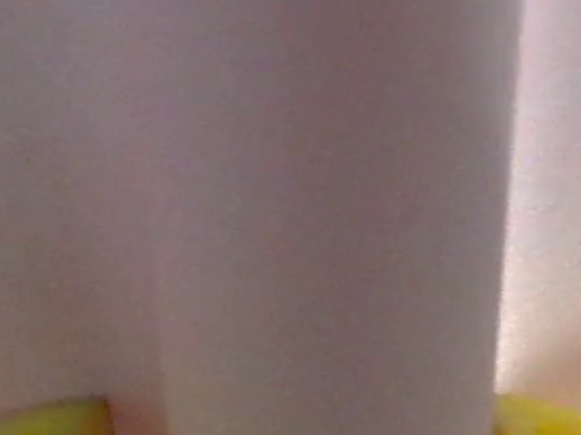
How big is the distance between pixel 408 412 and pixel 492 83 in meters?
0.035

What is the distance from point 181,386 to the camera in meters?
0.092

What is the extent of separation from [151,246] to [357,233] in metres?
0.021

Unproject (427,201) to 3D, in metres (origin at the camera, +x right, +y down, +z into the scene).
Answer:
(0.013, -0.002, 0.082)

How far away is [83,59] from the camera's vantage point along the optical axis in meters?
0.076

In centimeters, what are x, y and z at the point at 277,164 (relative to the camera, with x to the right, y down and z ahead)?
(-0.1, -0.5, 7.9)

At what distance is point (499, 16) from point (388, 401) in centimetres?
4.0

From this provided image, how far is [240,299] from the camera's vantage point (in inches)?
3.36

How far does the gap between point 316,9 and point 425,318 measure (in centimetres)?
3.3

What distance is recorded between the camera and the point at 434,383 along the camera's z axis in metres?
0.090

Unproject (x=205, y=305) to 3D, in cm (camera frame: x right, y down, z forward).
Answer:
(-0.9, 0.9, 8.7)

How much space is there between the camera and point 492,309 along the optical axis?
0.297 ft

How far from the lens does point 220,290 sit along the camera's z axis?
8.5cm

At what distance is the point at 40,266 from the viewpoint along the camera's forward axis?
3.37 inches

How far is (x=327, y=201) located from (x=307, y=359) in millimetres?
17

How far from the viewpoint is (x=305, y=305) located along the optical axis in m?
0.085

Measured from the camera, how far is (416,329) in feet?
0.285

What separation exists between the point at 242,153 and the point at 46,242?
0.072ft
